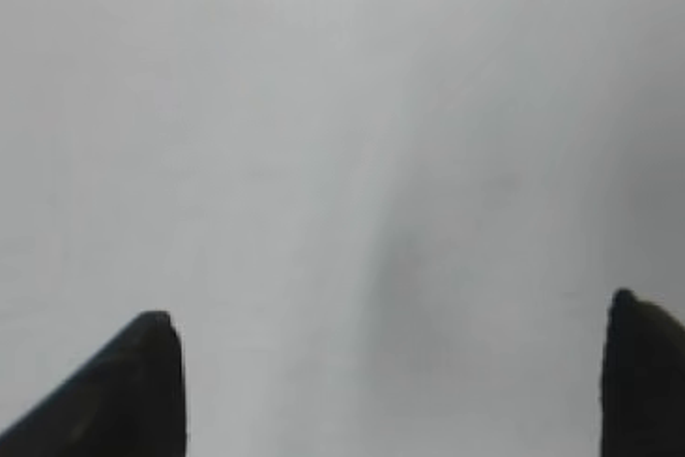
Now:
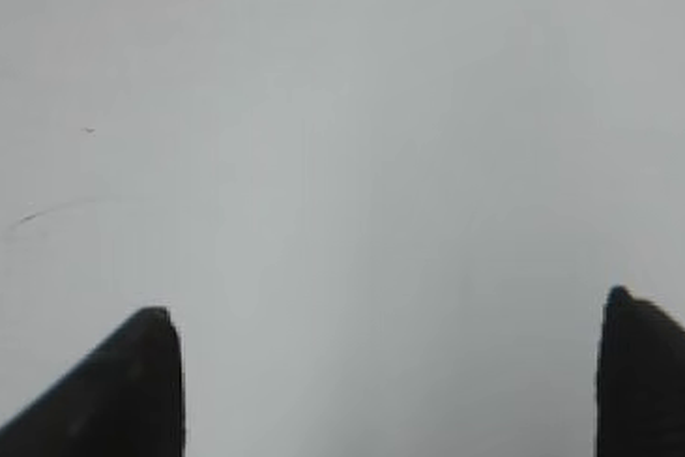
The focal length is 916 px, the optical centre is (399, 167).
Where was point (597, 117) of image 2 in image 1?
out of view
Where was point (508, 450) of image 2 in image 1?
out of view
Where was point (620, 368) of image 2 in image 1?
on the gripper
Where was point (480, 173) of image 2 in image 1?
out of view
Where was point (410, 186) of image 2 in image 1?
out of view
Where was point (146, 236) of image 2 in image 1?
out of view
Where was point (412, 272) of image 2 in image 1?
out of view
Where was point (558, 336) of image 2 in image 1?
out of view
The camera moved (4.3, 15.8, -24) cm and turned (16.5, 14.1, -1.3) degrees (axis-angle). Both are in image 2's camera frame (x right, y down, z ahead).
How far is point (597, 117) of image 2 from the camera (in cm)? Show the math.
In image 1: out of view, so can't triangulate
Estimated depth ≈ 39.0 cm
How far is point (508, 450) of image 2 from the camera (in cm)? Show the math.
In image 1: out of view, so can't triangulate
Estimated depth ≈ 31.0 cm
